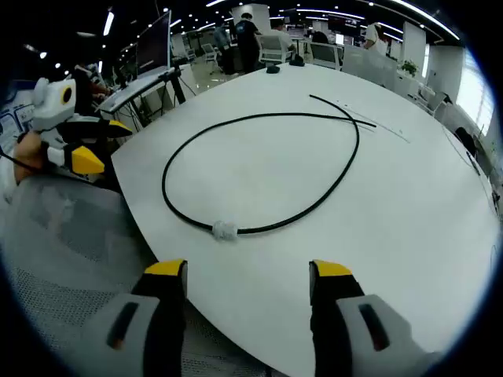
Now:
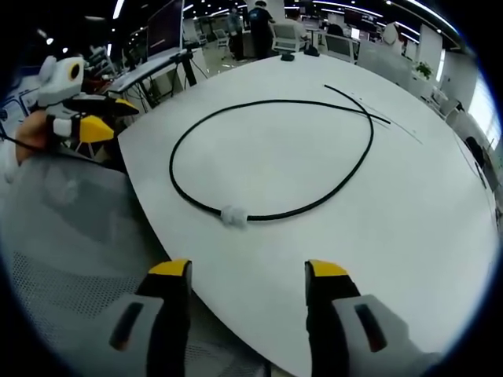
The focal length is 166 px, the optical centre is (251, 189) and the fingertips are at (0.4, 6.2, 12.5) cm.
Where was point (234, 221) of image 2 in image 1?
[225, 235]
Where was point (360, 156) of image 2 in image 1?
[347, 162]
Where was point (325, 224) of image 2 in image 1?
[315, 231]
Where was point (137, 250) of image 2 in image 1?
[135, 269]
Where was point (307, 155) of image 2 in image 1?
[294, 167]
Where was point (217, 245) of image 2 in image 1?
[211, 259]
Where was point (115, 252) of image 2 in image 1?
[112, 270]
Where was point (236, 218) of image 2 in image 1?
[226, 232]
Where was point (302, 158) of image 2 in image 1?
[289, 169]
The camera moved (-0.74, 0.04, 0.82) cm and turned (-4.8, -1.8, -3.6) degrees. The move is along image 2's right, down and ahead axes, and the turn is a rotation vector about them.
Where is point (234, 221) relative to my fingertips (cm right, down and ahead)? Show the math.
In image 1: (225, 235)
Lens distortion: small
Corrected for the turn = (225, 235) rotated by (4.8, 1.8, 3.6) degrees = (228, 219)
Parallax in x = 228 − 234 = -6 px, too small to triangulate
Depth ≈ 20.8 cm
Right of the camera = (x − centre x) × depth / focal length = (234 − 251) × 20.8 / 166 = -2.1 cm
Down from the camera = (y − centre y) × depth / focal length = (221 − 189) × 20.8 / 166 = 4.0 cm
Offset = (right, down, depth) − fingertips = (-2.1, 4.0, 20.8) − (0.4, 6.2, 12.5) = (-2.5, -2.2, 8.3) cm
Between the fingers? no
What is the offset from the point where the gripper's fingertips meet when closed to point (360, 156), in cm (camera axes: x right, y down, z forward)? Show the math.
In image 1: (347, 162)
Lens distortion: too large to triangulate
Depth ≈ 24.8 cm
Right of the camera ≈ 19.7 cm
Down from the camera ≈ -5.9 cm
Offset = (right, down, depth) − fingertips = (19.7, -5.9, 24.8) − (0.4, 6.2, 12.5) = (19.3, -12.1, 12.3) cm
Between the fingers? no
